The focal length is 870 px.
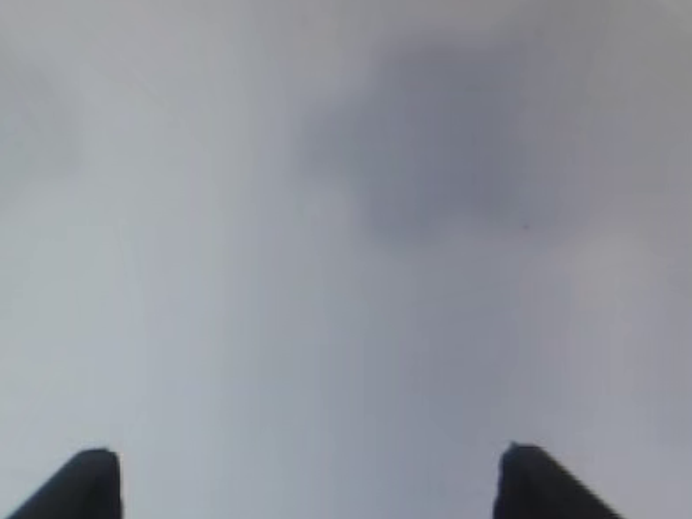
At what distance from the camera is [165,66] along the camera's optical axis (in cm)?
25.9

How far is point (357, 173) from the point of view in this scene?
270 millimetres

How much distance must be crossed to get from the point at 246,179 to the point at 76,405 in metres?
0.09

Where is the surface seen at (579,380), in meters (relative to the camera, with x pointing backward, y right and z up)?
(-0.284, 0.075, -0.039)

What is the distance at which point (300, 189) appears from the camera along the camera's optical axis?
10.51 inches

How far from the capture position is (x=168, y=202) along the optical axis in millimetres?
261

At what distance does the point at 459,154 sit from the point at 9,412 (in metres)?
0.16

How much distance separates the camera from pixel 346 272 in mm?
270

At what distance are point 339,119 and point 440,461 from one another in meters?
0.11

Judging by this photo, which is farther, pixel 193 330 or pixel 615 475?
pixel 615 475

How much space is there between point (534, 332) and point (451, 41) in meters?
0.10

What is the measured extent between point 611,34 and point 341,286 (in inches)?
4.55

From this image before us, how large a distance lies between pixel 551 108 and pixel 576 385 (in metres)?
0.09

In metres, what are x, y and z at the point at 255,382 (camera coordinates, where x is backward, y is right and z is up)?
(-0.267, -0.028, -0.038)

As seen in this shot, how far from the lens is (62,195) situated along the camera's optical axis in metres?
0.26

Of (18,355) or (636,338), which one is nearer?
(18,355)

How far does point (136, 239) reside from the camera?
0.852 ft

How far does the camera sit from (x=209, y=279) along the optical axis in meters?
0.26

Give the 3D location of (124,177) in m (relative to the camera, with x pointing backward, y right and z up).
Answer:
(-0.258, -0.067, 0.025)

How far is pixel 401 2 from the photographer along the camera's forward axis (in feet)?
0.89
